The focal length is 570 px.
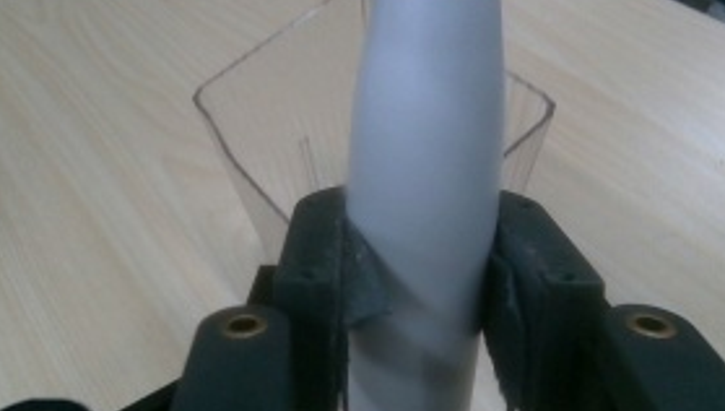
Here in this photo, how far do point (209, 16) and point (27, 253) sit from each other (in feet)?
0.718

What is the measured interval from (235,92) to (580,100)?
0.731 feet

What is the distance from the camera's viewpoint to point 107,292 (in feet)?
0.958

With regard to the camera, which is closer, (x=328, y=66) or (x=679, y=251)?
(x=328, y=66)

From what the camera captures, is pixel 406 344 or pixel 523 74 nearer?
pixel 406 344

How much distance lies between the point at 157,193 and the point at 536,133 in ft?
0.750

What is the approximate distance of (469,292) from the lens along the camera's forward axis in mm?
89

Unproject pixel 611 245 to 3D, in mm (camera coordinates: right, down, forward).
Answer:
(128, 21, 290)

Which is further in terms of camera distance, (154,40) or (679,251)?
(154,40)

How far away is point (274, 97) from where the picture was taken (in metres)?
0.250

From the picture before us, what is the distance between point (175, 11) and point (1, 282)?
23.9 cm

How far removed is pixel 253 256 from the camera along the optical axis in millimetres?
299

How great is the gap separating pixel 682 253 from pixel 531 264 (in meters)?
0.248

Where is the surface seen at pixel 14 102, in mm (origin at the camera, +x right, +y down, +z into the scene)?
(-239, -71, 384)

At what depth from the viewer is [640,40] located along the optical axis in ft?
1.249

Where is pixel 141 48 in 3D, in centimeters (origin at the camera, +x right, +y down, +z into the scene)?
(-16.2, -11.6, 41.1)

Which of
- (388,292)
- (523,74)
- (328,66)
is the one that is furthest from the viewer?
(523,74)

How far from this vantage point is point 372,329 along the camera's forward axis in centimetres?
9.1

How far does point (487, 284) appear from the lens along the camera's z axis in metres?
0.092

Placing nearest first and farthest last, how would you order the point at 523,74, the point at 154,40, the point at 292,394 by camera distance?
the point at 292,394 → the point at 523,74 → the point at 154,40

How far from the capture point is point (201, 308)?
283mm

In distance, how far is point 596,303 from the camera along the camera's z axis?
0.239 ft

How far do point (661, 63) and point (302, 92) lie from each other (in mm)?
250
